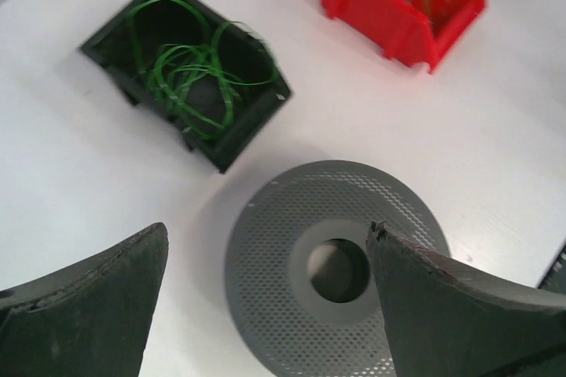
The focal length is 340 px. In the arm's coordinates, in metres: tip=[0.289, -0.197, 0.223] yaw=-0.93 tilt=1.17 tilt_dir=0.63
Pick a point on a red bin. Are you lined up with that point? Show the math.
Red bin: pixel (415, 27)
Going straight down, the gripper lands at: (266, 259)
Offset right in the picture ≈ 0.160 m
Offset up in the picture ≈ 0.239 m
Picture right, in the arm's axes = (cos(yaw), sin(yaw)) = (cos(-0.93), sin(-0.93)) = (0.598, -0.802)
Picture up, in the arm's axes = (-sin(yaw), cos(yaw)) = (0.802, 0.598)
Move = offset right * picture right + offset up * picture up = 0.160 * (0.598, -0.802) + 0.239 * (0.802, 0.598) = (0.287, 0.015) m
Goal = tip + move = (0.289, -0.197) + (0.287, 0.015) = (0.576, -0.182) m
Length of the move = sqrt(0.287^2 + 0.015^2) = 0.287 m
Lined up (within 0.02 m)? 0.287 >= 0.02, so no
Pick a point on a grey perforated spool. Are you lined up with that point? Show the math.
Grey perforated spool: pixel (314, 337)
Going straight down, the gripper lands at: (266, 259)
Offset right in the picture ≈ 0.039 m
Offset up in the picture ≈ -0.064 m
Picture right, in the arm's axes = (cos(yaw), sin(yaw)) = (cos(-0.93), sin(-0.93)) = (0.598, -0.802)
Picture up, in the arm's axes = (-sin(yaw), cos(yaw)) = (0.802, 0.598)
Move = offset right * picture right + offset up * picture up = 0.039 * (0.598, -0.802) + (-0.064) * (0.802, 0.598) = (-0.028, -0.070) m
Goal = tip + move = (0.289, -0.197) + (-0.028, -0.070) = (0.261, -0.267) m
Length of the move = sqrt((-0.028)^2 + (-0.070)^2) = 0.075 m
Lined up (within 0.02 m)? 0.075 >= 0.02, so no
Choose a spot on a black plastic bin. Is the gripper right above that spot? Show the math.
Black plastic bin: pixel (165, 23)
Going straight down, the gripper lands at: (266, 259)
Offset right in the picture ≈ -0.110 m
Offset up in the picture ≈ 0.256 m
Picture right, in the arm's axes = (cos(yaw), sin(yaw)) = (cos(-0.93), sin(-0.93)) = (0.598, -0.802)
Picture up, in the arm's axes = (-sin(yaw), cos(yaw)) = (0.802, 0.598)
Move = offset right * picture right + offset up * picture up = -0.110 * (0.598, -0.802) + 0.256 * (0.802, 0.598) = (0.140, 0.241) m
Goal = tip + move = (0.289, -0.197) + (0.140, 0.241) = (0.429, 0.044) m
Length of the move = sqrt(0.140^2 + 0.241^2) = 0.279 m
Lined up (within 0.02 m)? 0.279 >= 0.02, so no
